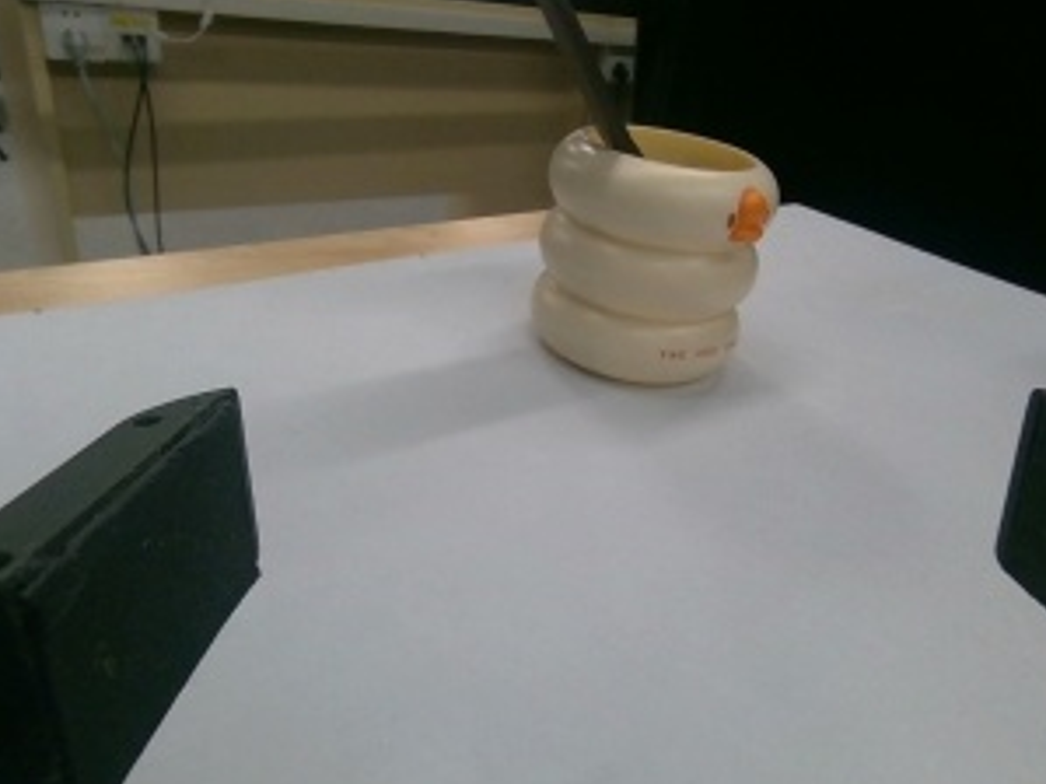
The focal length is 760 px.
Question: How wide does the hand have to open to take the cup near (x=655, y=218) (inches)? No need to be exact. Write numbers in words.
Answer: Four inches.

